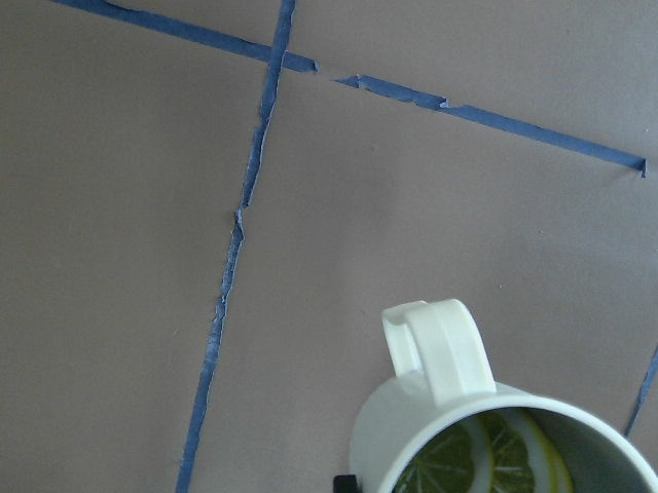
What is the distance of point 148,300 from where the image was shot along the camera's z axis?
0.34 meters

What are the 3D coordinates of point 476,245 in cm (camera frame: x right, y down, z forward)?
(11.5, -0.3, 37.6)

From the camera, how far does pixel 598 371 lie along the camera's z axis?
0.43 m

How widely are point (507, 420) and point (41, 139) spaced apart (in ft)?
1.02

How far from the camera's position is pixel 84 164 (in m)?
0.31

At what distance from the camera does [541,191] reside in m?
0.38

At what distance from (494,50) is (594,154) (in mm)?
119

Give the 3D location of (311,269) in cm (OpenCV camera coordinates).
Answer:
(-1.4, 1.5, 35.6)

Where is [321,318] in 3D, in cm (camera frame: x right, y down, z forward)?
(-0.6, 5.3, 36.7)

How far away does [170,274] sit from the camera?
1.106 ft

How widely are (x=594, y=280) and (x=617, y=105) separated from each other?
143 mm

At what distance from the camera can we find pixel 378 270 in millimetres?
366

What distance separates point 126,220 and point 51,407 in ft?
0.49

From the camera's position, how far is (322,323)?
0.37m

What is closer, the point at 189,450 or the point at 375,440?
the point at 375,440

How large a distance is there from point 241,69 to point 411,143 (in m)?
0.13

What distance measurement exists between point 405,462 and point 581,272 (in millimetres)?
311

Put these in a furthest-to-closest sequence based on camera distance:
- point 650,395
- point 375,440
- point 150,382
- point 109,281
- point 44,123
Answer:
point 650,395
point 150,382
point 109,281
point 44,123
point 375,440

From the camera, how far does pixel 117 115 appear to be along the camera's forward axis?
1.005ft

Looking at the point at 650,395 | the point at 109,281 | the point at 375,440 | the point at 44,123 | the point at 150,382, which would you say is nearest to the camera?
the point at 375,440

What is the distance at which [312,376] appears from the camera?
14.84 inches

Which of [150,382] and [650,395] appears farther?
[650,395]
